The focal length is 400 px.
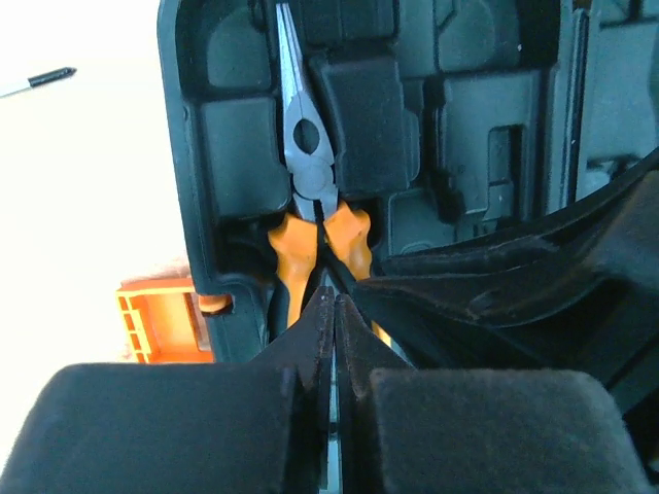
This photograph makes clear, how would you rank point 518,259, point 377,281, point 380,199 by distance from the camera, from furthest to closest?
1. point 380,199
2. point 377,281
3. point 518,259

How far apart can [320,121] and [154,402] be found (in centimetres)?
12.7

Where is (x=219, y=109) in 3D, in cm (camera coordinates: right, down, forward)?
(-3.7, -4.5, 12.9)

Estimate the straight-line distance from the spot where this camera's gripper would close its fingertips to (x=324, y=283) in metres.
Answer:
0.017

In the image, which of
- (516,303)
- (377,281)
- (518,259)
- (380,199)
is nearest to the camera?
(516,303)

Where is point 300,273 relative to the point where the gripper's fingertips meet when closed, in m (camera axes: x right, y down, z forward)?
(-0.013, -0.010, 0.004)

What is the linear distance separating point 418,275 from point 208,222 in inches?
2.85

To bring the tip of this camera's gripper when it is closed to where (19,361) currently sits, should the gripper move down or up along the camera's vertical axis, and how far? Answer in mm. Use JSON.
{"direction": "down", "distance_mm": 27}

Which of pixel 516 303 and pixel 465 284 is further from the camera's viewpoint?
pixel 465 284

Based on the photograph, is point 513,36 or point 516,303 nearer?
point 516,303

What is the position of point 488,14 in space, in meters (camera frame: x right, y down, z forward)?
(0.062, -0.096, 0.161)

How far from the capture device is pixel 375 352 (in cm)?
8.8

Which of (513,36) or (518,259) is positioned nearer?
(518,259)

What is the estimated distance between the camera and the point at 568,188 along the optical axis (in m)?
0.167

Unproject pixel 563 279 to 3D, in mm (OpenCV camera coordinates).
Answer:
(40, 5, 69)

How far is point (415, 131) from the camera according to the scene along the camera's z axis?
0.490ft

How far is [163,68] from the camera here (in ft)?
0.392

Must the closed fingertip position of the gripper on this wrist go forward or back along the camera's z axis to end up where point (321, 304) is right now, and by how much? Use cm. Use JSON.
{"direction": "back", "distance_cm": 2.3}

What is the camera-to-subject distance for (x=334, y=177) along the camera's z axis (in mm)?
151

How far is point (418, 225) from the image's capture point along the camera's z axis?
182mm

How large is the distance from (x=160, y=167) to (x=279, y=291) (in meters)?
0.067

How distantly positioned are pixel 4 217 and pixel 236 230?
84 millimetres

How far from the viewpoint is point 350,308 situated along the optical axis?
0.122 m

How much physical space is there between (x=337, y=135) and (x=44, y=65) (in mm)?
103

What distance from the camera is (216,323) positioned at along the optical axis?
14.5 centimetres

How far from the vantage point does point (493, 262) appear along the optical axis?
0.114 meters

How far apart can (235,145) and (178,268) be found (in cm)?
6.3
